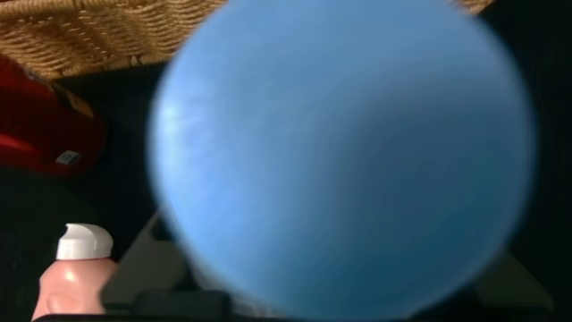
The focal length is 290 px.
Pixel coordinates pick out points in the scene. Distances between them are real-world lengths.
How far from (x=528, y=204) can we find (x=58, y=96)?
11.67 inches

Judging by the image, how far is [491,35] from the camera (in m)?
0.206

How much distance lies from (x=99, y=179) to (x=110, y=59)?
89 millimetres

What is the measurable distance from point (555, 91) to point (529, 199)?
0.250ft

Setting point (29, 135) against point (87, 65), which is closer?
point (29, 135)

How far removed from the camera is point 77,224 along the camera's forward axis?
20.0 centimetres

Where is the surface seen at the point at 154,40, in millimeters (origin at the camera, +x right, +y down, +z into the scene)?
(-90, -85, 200)

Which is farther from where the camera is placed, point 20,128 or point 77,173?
point 77,173

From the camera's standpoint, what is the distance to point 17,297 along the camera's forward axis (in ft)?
0.630

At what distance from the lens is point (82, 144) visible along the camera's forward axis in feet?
0.630

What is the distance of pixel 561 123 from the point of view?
0.612 ft

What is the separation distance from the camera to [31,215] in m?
0.204

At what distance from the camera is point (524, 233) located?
0.175m

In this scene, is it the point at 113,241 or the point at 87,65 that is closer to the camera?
the point at 113,241

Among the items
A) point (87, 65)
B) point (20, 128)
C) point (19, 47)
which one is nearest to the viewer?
point (20, 128)

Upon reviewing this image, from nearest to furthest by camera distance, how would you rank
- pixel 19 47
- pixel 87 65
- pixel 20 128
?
1. pixel 20 128
2. pixel 19 47
3. pixel 87 65

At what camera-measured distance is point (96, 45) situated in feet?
0.650

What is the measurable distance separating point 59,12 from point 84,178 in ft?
0.350

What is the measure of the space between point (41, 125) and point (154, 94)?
2.89 inches

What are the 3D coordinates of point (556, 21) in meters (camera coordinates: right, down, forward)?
(0.192, -0.100, 0.203)

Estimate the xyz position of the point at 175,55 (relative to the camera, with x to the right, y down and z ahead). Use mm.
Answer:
(-81, -81, 217)

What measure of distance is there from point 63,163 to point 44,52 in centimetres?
8.0

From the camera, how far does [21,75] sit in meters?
0.155
